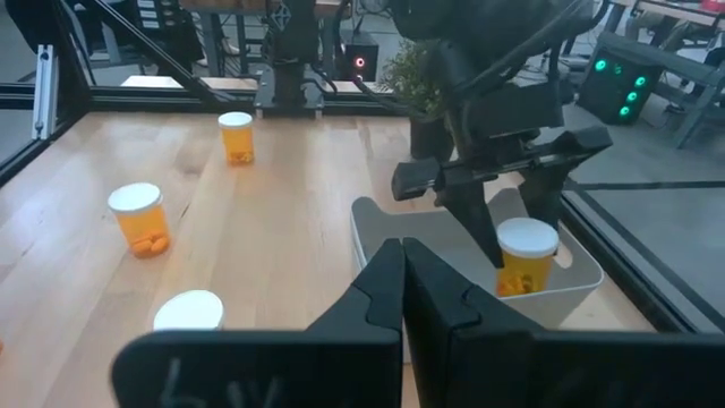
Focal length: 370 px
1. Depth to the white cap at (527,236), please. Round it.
Maybe 29 cm.
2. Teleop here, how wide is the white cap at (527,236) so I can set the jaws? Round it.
Just about 5 cm.
